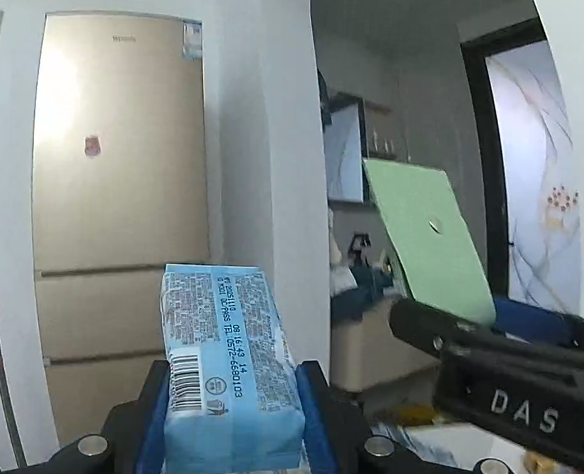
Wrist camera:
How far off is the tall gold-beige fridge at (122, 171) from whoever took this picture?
~1.02 metres
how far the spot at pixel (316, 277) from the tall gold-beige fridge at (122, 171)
~0.78 metres
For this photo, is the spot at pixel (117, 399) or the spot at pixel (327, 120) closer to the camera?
The spot at pixel (117, 399)
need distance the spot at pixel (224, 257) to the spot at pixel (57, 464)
~1.68 metres
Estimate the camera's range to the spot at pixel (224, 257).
~1.72 metres
